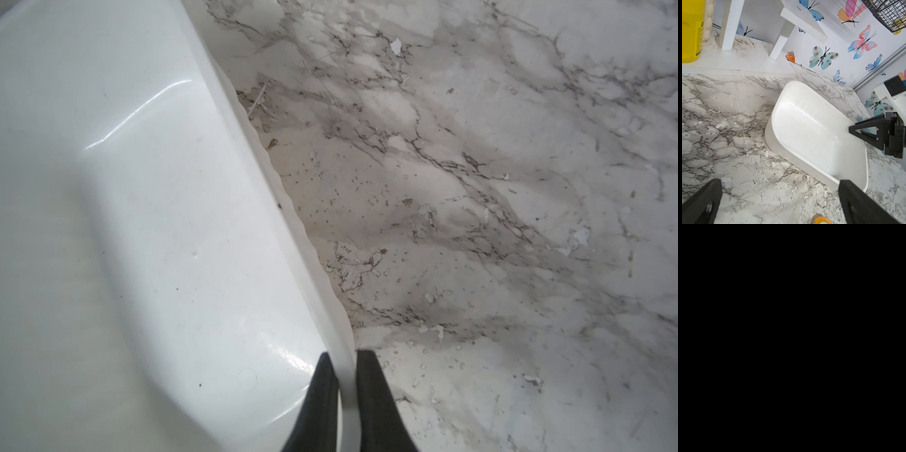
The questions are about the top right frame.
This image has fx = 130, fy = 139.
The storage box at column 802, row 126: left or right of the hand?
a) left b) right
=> b) right
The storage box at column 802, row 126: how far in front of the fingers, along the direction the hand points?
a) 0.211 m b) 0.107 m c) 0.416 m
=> a) 0.211 m
